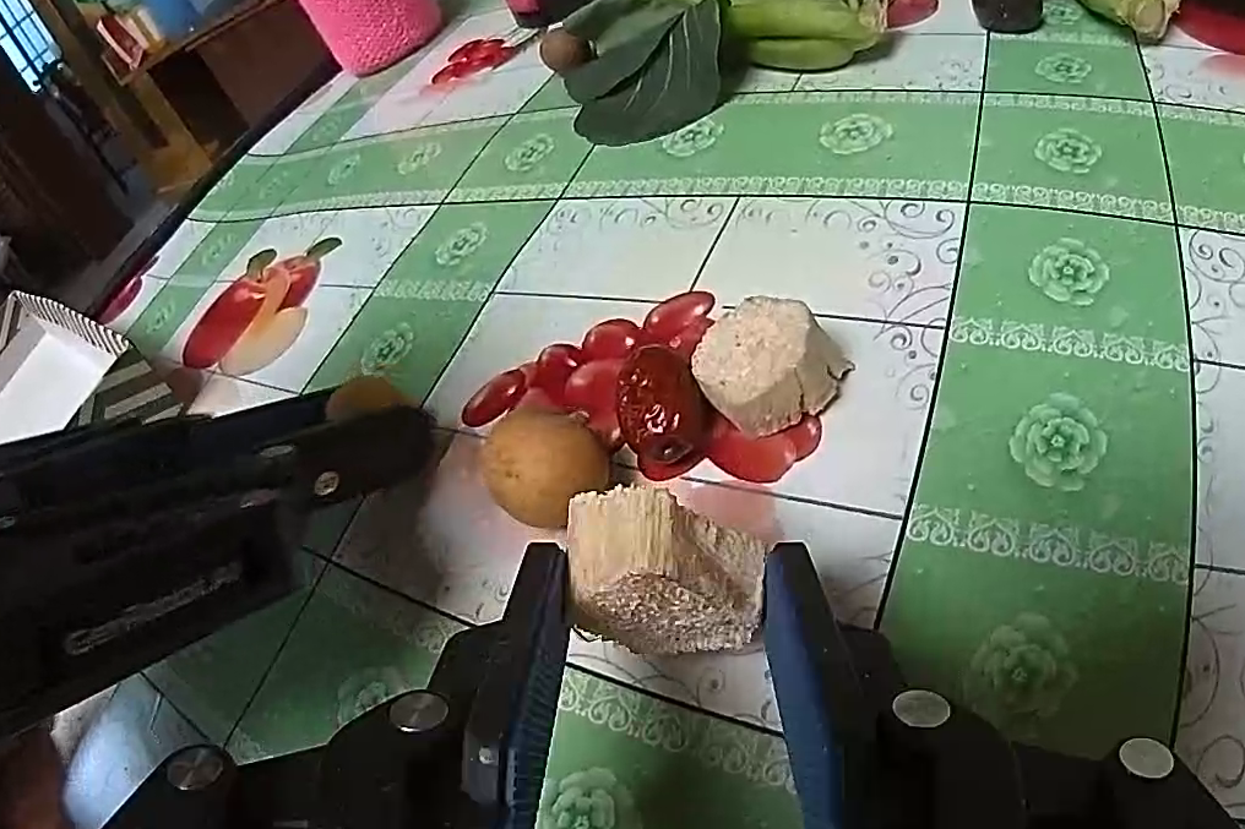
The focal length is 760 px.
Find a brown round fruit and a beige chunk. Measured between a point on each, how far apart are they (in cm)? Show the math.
Brown round fruit: pixel (539, 459), depth ≈ 15.1 cm
Beige chunk: pixel (662, 581), depth ≈ 11.2 cm
Gap in the image plane ≈ 2.8 cm
Depth gap = 15.1 - 11.2 = 3.9 cm
Distance = sqrt(gap in the image plane^2 + depth gap^2) = sqrt(2.8^2 + 3.9^2) = 4.8 cm
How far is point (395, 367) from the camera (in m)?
0.23
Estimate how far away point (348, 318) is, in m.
0.26
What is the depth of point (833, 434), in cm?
15.8
